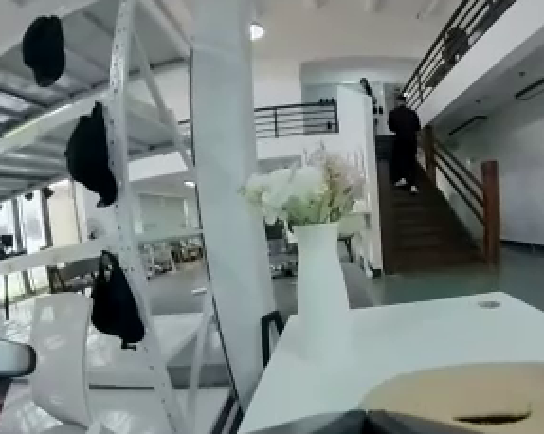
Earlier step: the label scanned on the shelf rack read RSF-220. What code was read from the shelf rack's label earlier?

RSF-220

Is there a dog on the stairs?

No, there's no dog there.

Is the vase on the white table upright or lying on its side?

The vase is standing upright.

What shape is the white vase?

It is tall and roughly cylindrical, with a narrower neck.

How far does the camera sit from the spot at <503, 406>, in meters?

Approximately 0.13 meters.

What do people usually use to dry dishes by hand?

A dish towel

